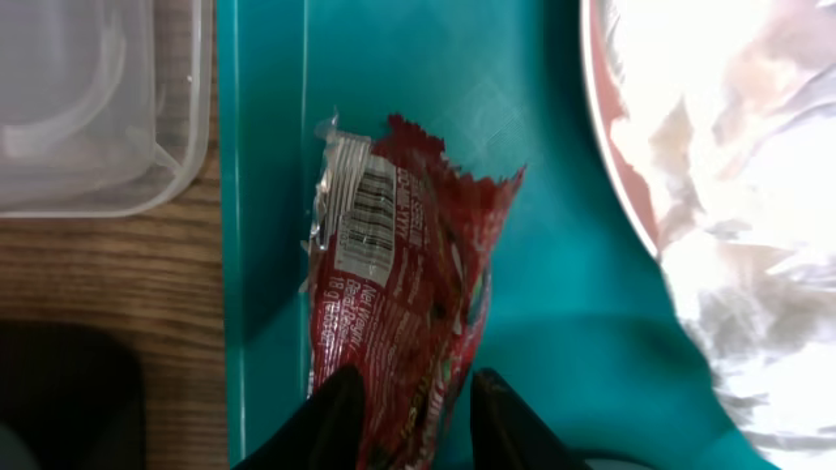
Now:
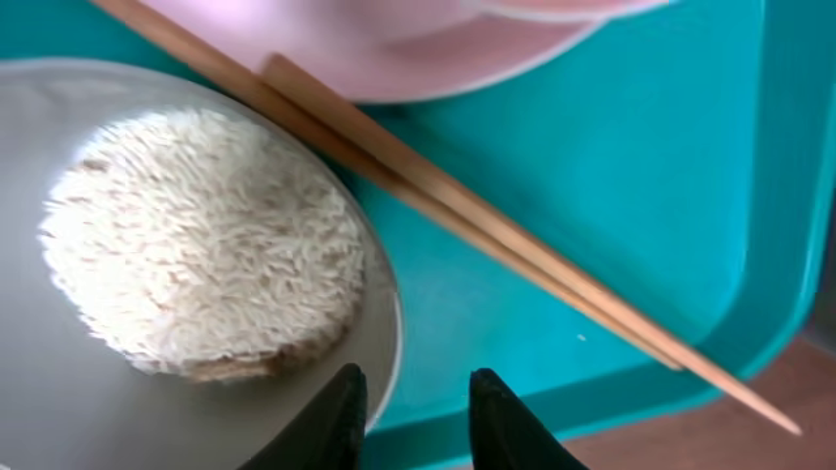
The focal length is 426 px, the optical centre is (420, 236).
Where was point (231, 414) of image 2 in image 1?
out of view
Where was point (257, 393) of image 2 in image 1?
out of view
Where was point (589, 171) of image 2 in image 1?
out of view
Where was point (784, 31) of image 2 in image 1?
out of view
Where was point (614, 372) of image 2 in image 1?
out of view
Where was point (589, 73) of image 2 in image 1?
out of view
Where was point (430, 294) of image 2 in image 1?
out of view
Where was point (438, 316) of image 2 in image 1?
out of view
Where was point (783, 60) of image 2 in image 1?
out of view
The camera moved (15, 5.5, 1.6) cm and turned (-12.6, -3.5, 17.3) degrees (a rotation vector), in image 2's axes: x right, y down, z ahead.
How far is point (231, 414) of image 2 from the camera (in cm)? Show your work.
Match in image 1: out of view, so can't triangulate
Depth ~ 14.0 cm
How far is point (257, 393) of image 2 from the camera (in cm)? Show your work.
Match in image 1: out of view, so can't triangulate
Depth ~ 14.3 cm
